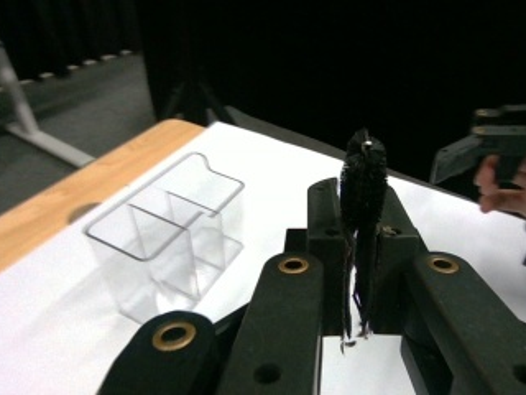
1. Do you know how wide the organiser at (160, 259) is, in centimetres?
13.1 centimetres wide.
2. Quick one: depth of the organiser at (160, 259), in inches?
Its depth is about 10.0 inches.
